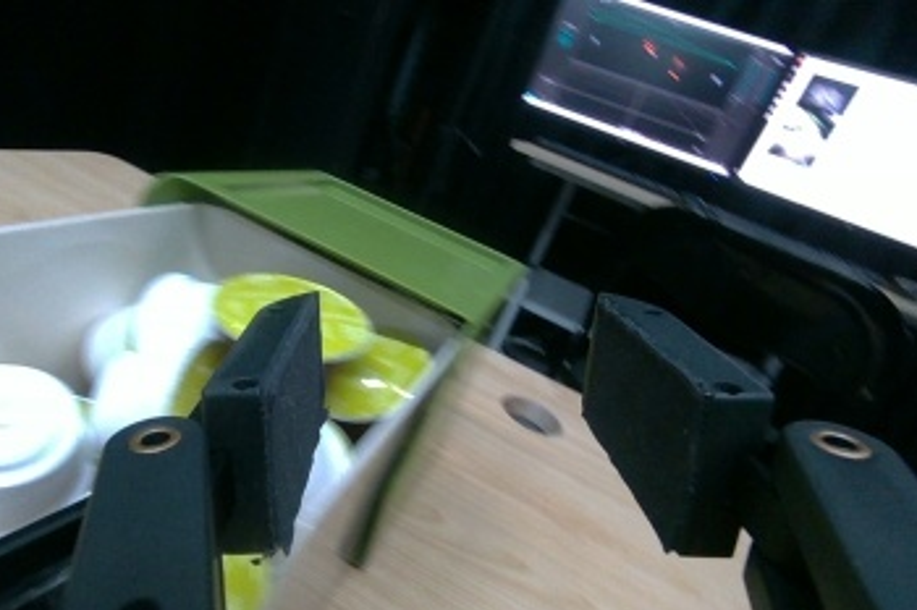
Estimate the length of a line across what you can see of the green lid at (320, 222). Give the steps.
Actual size ~ 14.4 cm
Endpoints: (197, 173), (506, 297)
Size in the image = sqrt((506 - 197)**2 + (297 - 173)**2) = 333 px
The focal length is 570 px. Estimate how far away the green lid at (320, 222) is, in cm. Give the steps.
Distance from the camera = focal length * actual size / size in the image = 570 * 14.4 / 333 = 24.6 cm
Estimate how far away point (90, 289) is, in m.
0.213
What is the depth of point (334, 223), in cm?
26.2
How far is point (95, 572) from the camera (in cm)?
4.9
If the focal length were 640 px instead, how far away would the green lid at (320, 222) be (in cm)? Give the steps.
Distance from the camera = focal length * actual size / size in the image = 640 * 14.4 / 333 = 27.7 cm
